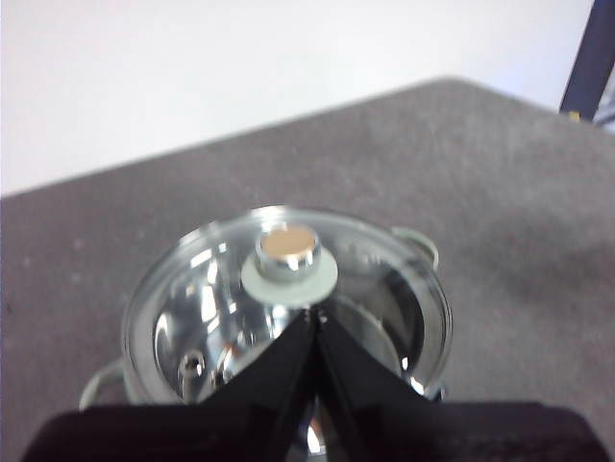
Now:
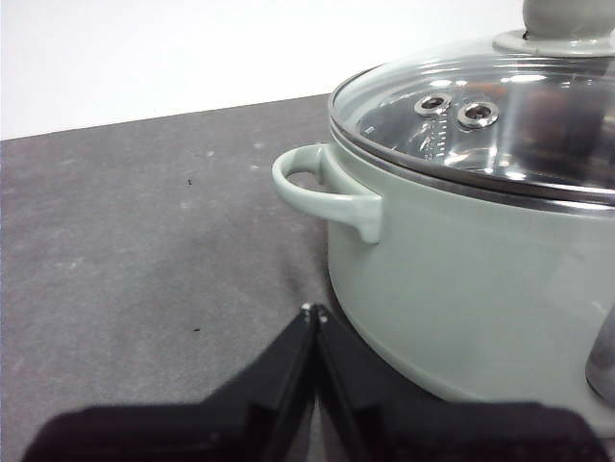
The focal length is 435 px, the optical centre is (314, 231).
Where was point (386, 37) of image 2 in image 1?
[200, 100]
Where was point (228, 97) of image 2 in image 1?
[39, 175]
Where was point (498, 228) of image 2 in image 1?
out of view
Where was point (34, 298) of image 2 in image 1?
out of view
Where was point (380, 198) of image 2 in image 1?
hidden
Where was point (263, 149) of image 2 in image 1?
[85, 251]
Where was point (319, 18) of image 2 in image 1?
[127, 91]
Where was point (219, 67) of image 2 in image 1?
[24, 149]
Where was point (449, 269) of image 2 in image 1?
out of view
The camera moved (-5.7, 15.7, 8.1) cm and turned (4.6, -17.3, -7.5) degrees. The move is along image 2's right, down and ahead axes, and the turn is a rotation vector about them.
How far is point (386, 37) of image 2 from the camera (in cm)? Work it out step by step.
Match in image 1: (200, 100)
Lens distortion: small
With the camera's turn undone = (200, 100) rotated by (-4.6, 17.3, 7.5) degrees = (349, 136)
Parallax in y = 136 - 37 = 99 px
Pixels from centre = 136 - 231 = -95 px
Depth = (focal length · move down - pixels from centre · move ahead) / parallax = (435 · 15.7 - (-95) · 8.1) / 99 = (6829.5 - (-769.5)) / 99 = 7599 / 99 = 76.8 cm
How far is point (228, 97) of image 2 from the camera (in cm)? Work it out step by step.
Match in image 1: (39, 175)
Lens distortion: small
With the camera's turn undone = (39, 175) rotated by (-4.6, 17.3, 7.5) degrees = (205, 192)
Parallax in y = 192 - 97 = 95 px
Pixels from centre = 192 - 231 = -39 px
Depth = (focal length · move down - pixels from centre · move ahead) / parallax = (435 · 15.7 - (-39) · 8.1) / 95 = (6829.5 - (-315.9)) / 95 = 7145.4 / 95 = 75.2 cm
